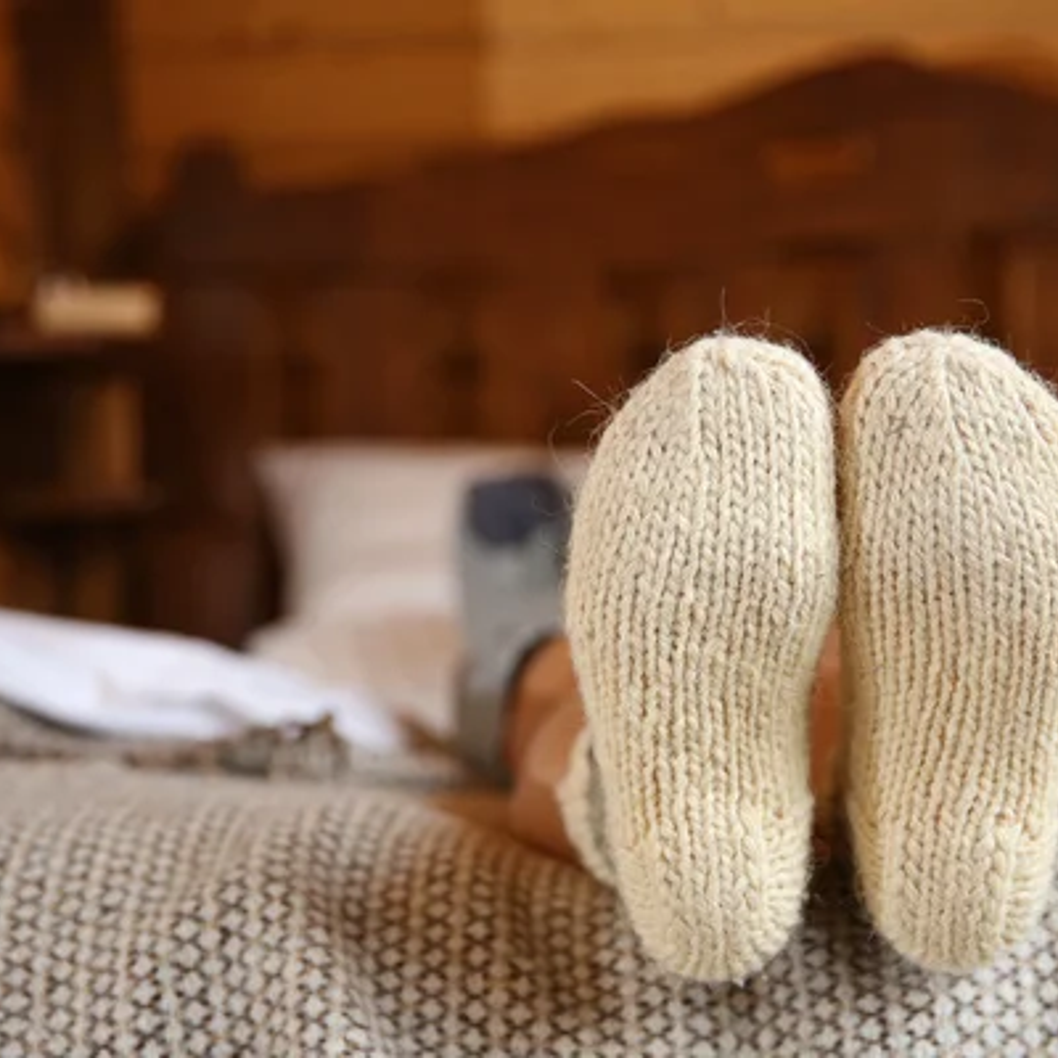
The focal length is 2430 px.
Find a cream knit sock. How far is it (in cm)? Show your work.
Pixel: (704, 646)
Edges: (699, 974), (720, 334)
Apparent size = sqrt((720 - 699)**2 + (974 - 334)**2) = 640 px
Actual size ~ 24.5 cm
Depth = focal length * actual size / apparent size = 2430 * 24.5 / 640 = 93.0 cm
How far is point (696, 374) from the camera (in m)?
0.929
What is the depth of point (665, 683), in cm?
92.6
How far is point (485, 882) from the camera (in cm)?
99.9
